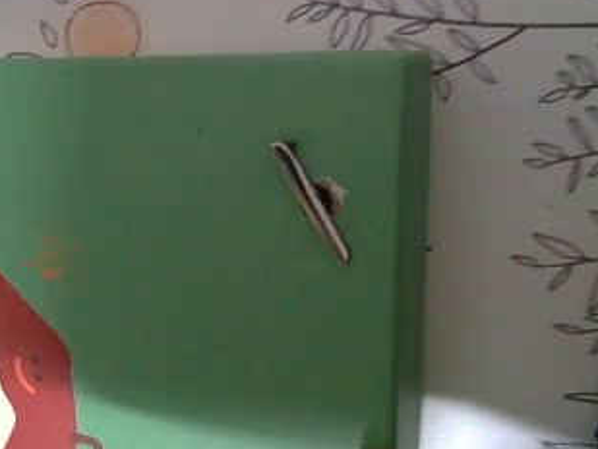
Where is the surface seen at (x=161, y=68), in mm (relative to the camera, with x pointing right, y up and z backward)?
(-17, 19, -92)

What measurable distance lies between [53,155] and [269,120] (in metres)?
0.032

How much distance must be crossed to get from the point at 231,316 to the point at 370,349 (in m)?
0.018

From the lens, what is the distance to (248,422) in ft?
0.325

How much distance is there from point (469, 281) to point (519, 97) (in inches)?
0.98

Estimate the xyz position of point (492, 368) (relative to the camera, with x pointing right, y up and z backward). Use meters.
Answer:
(0.026, -0.019, -0.107)

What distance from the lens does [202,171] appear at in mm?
93

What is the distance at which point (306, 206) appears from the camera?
90 mm

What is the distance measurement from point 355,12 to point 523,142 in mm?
27

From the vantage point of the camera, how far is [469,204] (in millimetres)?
103

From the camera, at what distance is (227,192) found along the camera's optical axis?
9.2 centimetres

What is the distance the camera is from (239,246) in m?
0.094

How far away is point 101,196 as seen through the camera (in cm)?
9.8

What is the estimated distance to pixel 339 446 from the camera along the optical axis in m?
0.096

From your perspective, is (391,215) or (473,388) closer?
(391,215)

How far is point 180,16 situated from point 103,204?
0.099 feet

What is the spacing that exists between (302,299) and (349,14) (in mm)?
38

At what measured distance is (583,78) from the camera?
96mm

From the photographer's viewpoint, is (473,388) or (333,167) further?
(473,388)

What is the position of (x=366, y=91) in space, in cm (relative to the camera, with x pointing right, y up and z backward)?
(0.7, 1.5, -8.5)
